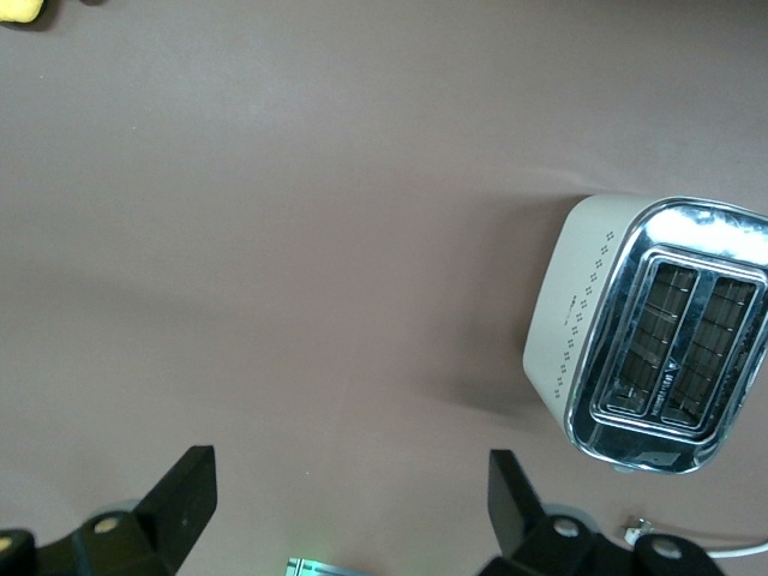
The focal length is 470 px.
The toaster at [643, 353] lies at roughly 16.7 inches from the camera.
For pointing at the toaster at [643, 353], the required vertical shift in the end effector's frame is down.
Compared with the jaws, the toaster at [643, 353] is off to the right.
